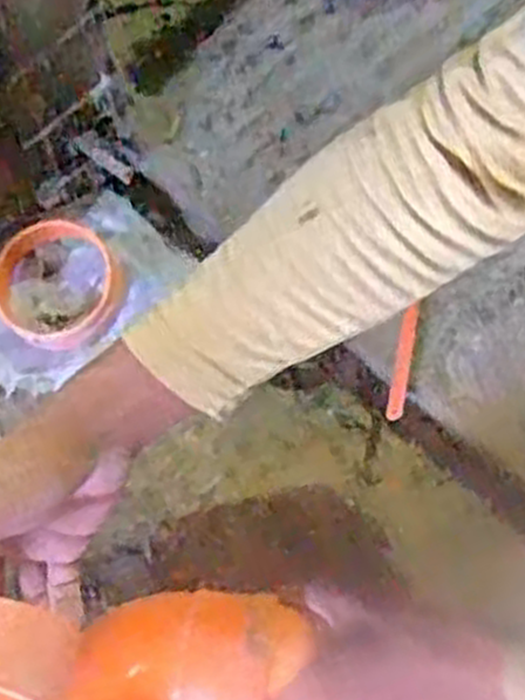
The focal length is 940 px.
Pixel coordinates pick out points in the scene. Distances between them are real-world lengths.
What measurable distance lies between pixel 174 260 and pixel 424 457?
0.237m

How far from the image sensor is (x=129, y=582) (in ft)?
2.024

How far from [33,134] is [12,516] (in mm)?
266

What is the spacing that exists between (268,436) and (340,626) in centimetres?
17.7

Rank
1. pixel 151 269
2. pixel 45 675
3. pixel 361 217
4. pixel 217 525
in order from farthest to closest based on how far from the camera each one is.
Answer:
pixel 151 269 → pixel 217 525 → pixel 45 675 → pixel 361 217

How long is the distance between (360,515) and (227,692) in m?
0.178

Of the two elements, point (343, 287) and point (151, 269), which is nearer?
point (343, 287)

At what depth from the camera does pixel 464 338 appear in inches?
25.78

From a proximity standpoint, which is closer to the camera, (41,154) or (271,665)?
(271,665)

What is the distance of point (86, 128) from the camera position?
0.693 metres

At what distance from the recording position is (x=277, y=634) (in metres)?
0.515

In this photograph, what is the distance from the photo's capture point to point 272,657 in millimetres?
505

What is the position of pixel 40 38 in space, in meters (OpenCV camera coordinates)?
(-0.145, -0.203, 0.634)

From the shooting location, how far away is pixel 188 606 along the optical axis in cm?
54.3

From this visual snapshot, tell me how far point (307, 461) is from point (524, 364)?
0.539 feet

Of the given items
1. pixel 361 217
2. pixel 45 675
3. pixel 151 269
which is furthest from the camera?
pixel 151 269

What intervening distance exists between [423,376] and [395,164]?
0.245 m

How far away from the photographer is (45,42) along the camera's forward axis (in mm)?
638

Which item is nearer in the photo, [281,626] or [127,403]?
[281,626]

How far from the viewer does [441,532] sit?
63.4 centimetres

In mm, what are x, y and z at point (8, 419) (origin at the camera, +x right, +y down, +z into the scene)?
(-181, 50, 670)

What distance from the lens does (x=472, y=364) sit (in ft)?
2.148

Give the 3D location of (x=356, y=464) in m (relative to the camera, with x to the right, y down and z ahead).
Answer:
(0.066, 0.080, 0.651)
